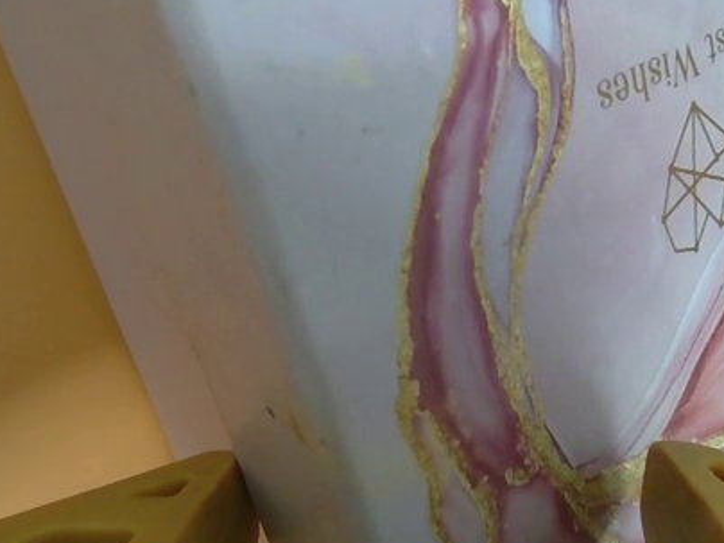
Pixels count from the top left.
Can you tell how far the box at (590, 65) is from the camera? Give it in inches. Depth: 3.2 in.
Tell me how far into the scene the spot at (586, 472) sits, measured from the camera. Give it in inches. The spot at (586, 472) sits about 3.5 in away.
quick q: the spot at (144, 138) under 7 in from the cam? yes
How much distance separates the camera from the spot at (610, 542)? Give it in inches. Estimated at 3.7 in.
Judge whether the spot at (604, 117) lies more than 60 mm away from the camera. yes
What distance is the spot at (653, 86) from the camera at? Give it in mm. It's roughly 90 mm from the lens.
